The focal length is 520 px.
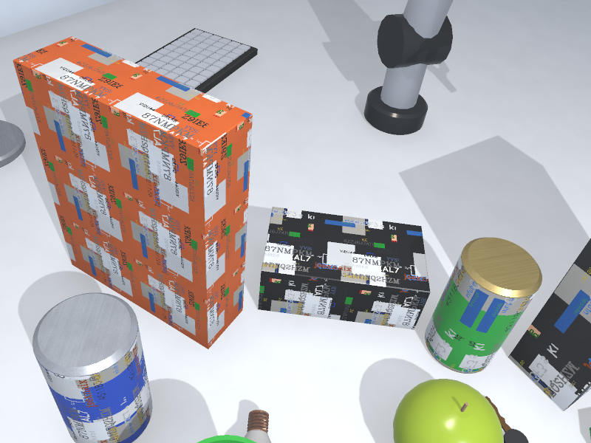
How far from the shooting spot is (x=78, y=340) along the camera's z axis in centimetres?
34.0

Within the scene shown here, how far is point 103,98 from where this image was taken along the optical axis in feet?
1.17

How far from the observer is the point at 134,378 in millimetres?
366

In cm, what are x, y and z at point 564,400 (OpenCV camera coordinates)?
(24.0, 16.0, 46.7)

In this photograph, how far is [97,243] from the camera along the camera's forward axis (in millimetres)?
480

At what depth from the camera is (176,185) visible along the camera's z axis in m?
0.36

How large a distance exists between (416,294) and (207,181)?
0.774 feet

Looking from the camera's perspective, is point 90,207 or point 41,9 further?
point 41,9

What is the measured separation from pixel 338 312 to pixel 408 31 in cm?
38.6

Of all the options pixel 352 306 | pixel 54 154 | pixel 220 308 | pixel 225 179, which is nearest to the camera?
pixel 225 179

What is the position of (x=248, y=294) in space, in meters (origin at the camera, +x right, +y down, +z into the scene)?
(-0.048, 0.074, 0.534)

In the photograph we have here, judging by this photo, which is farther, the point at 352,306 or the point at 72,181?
the point at 352,306

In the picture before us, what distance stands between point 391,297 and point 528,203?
308 mm

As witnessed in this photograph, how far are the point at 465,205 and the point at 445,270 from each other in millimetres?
125

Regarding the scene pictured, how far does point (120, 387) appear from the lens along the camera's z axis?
1.165ft

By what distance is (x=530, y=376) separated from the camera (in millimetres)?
492

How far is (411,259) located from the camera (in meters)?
0.51
